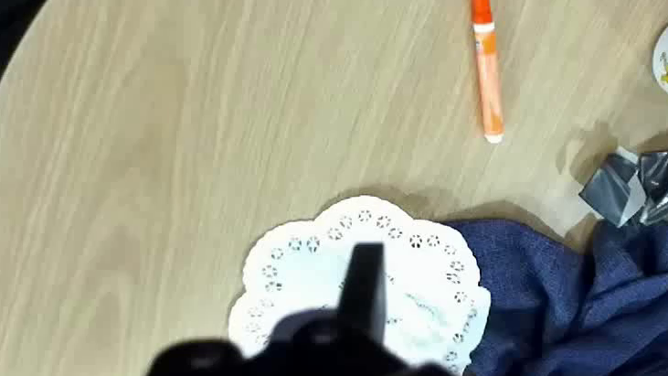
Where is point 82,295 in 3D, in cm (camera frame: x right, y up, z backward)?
(-20.5, -9.0, -59.5)

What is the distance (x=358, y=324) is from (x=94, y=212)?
47.8cm

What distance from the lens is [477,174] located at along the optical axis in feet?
1.927

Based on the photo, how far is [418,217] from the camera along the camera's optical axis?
0.600m

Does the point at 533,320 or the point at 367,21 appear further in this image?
the point at 533,320

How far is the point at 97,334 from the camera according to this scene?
0.613m

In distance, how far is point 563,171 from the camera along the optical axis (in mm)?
597

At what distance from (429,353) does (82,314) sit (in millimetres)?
303

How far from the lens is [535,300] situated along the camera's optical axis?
0.640 meters

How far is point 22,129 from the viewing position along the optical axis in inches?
20.73

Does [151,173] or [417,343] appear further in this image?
[417,343]

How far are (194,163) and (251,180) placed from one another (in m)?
0.046

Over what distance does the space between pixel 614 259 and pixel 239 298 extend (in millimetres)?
348

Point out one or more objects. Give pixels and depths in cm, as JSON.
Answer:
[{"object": "orange marker", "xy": [487, 74], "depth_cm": 53.0}, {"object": "round table", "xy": [149, 98], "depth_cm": 52.6}]

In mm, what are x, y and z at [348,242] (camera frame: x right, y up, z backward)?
(14, -49, -597)

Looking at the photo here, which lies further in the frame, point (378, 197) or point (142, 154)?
point (378, 197)

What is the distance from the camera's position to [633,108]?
577mm

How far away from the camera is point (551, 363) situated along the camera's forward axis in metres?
0.633
